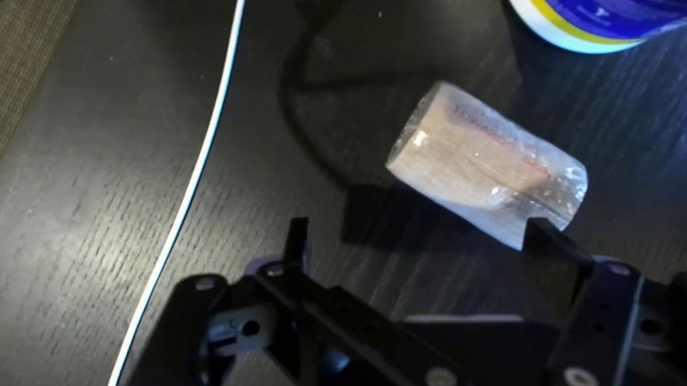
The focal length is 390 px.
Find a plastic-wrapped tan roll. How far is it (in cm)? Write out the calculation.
Location: (485, 169)
Endpoints: (462, 216), (517, 125)
Size in pixels = √((517 − 462)² + (216 − 125)²) = 106 px
True size ≈ 4.7 cm
Distance from the camera = focal length × true size / size in pixels = 390 × 4.7 / 106 = 17.3 cm
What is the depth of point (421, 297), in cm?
21.4
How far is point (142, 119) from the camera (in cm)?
20.6
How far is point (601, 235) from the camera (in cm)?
21.7
